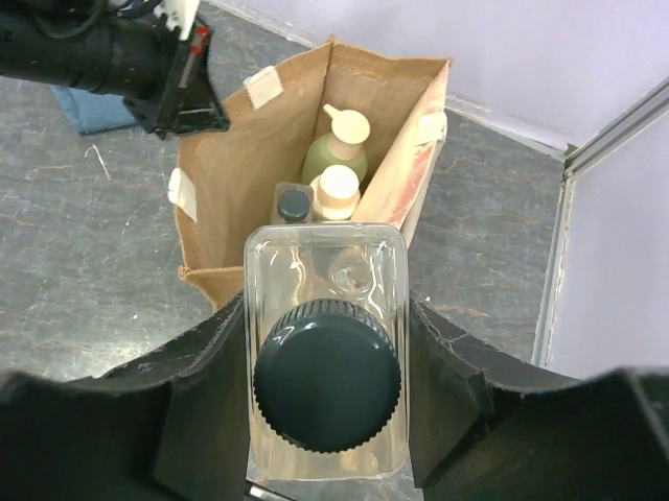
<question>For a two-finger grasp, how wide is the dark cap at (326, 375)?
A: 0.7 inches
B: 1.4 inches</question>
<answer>B</answer>
